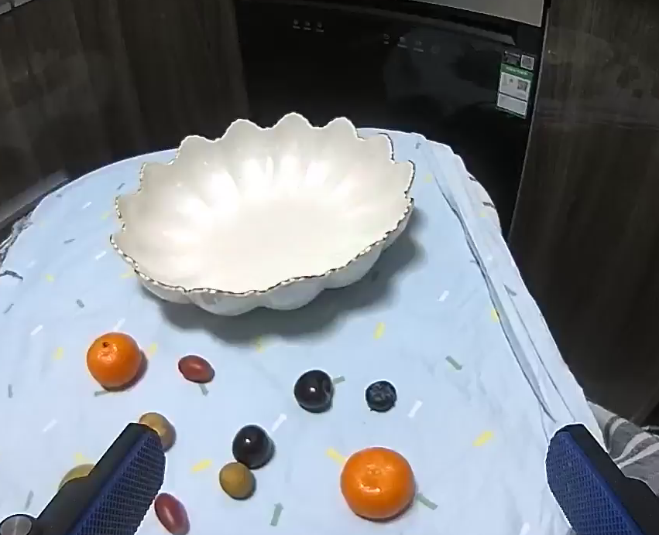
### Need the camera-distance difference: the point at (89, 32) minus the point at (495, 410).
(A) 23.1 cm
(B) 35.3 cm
B

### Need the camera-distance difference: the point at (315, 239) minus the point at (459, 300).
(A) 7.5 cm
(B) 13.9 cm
A

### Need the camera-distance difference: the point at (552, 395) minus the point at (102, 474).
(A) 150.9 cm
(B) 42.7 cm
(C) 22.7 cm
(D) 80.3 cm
C

